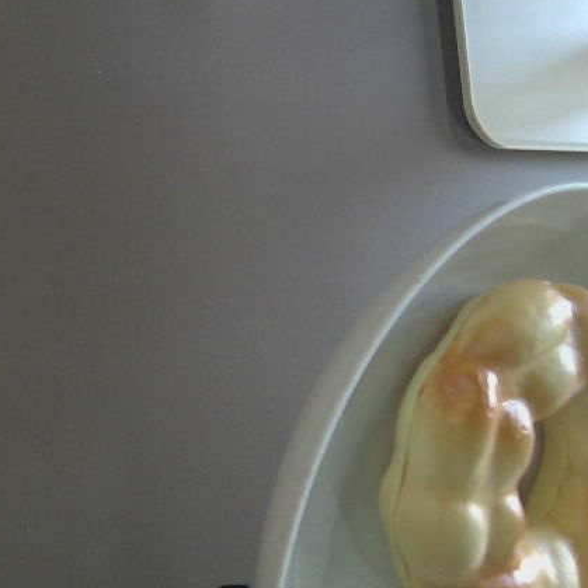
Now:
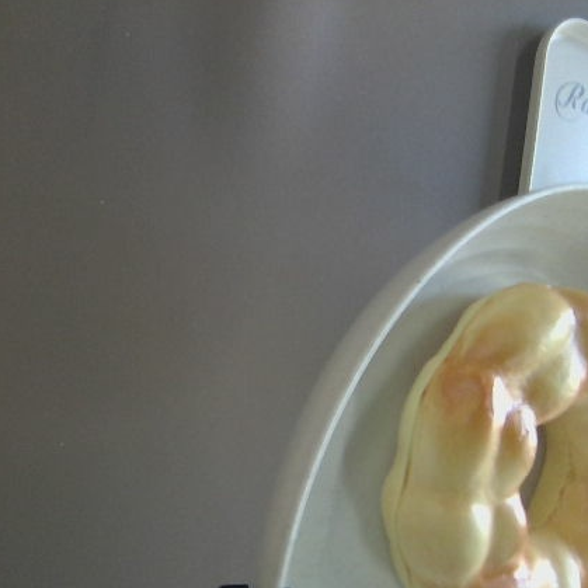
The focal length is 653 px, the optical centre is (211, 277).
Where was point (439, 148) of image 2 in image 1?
[395, 51]
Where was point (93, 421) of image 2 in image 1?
[110, 317]
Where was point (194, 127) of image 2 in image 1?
[167, 47]
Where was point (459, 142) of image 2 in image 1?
[412, 45]
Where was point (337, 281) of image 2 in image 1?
[316, 178]
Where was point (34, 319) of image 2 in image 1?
[45, 228]
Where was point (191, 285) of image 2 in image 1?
[183, 190]
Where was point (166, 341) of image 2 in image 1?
[167, 242]
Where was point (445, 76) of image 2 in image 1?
out of view
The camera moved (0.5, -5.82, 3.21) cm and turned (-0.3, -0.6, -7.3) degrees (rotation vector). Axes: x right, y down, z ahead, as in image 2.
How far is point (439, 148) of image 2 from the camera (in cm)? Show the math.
In image 1: (395, 51)
Lens distortion: small
Corrected for the turn = (395, 51) rotated by (0.3, 0.6, 7.3) degrees = (430, 72)
Parallax in y = 72 - 148 = -76 px
Pixels from centre = 72 - 277 = -205 px
Depth = (focal length * move down - pixels from centre * move ahead) / parallax = (653 * (-5.82) - (-205) * 3.21) / (-76) = (-3800.46 - (-658.05)) / (-76) = -3142.41 / (-76) = 41.3 cm
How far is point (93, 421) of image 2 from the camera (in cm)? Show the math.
In image 1: (110, 317)
Lens distortion: small
Corrected for the turn = (110, 317) rotated by (0.3, 0.6, 7.3) degrees = (113, 301)
Parallax in y = 301 - 421 = -120 px
Pixels from centre = 301 - 277 = 24 px
Depth = (focal length * move down - pixels from centre * move ahead) / parallax = (653 * (-5.82) - 24 * 3.21) / (-120) = (-3800.46 - 77.04) / (-120) = -3877.5 / (-120) = 32.3 cm
